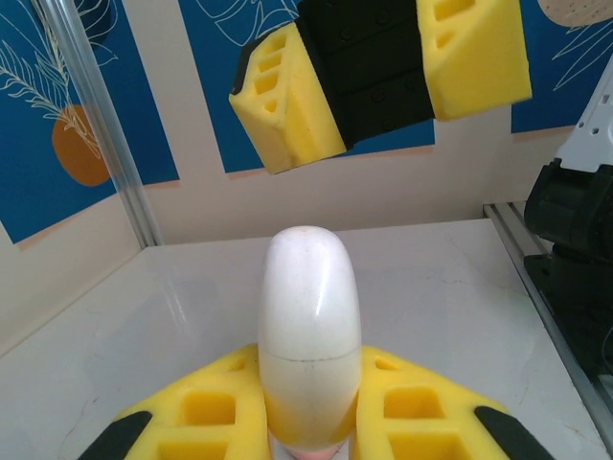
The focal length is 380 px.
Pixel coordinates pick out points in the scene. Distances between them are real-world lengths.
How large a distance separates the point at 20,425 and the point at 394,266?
1.601 ft

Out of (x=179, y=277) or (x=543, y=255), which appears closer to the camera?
(x=543, y=255)

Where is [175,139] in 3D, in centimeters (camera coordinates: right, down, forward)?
(-27.3, -18.7, 78.0)

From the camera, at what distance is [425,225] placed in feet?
2.16

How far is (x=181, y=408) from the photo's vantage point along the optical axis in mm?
65

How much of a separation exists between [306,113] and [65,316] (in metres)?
0.65

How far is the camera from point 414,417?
0.232 feet

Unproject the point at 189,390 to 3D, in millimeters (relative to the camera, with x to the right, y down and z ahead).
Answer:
(-22, 29, 69)

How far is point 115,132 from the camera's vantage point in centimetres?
79.0

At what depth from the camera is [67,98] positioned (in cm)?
71.9

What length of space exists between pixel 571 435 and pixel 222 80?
70.8cm

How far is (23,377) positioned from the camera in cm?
48.2

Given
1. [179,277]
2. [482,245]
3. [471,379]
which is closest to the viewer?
[471,379]

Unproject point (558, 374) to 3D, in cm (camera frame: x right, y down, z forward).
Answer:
(22.3, 12.8, 33.0)

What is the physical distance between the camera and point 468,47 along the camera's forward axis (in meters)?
0.10

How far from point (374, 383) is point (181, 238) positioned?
861 mm

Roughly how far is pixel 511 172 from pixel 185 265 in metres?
0.61

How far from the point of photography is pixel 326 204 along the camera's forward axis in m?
0.76

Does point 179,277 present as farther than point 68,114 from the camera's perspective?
No

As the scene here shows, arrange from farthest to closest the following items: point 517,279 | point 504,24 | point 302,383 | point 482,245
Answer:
point 482,245 → point 517,279 → point 504,24 → point 302,383

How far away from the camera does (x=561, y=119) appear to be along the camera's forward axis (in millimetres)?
609

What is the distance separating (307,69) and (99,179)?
2.511ft

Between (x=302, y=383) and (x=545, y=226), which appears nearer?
(x=302, y=383)
